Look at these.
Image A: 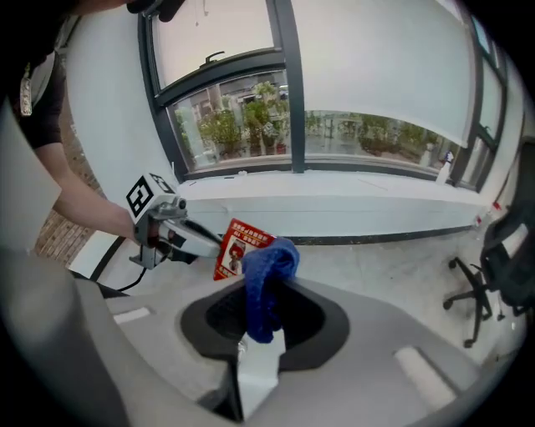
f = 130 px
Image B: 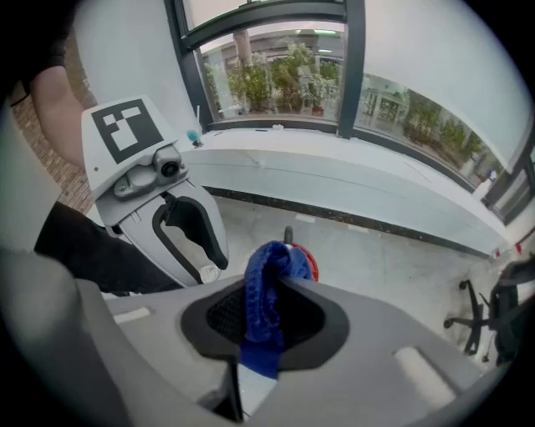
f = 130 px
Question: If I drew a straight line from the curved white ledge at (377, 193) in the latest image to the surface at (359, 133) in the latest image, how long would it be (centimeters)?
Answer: 34.8 cm

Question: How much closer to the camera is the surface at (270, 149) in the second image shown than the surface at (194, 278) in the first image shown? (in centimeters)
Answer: 18.5 cm

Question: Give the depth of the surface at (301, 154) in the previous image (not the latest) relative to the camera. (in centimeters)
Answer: 67.2 cm

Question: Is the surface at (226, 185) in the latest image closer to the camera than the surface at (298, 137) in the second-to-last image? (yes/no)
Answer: No

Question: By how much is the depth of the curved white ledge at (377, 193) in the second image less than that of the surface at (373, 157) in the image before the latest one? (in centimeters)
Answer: 21.5 cm

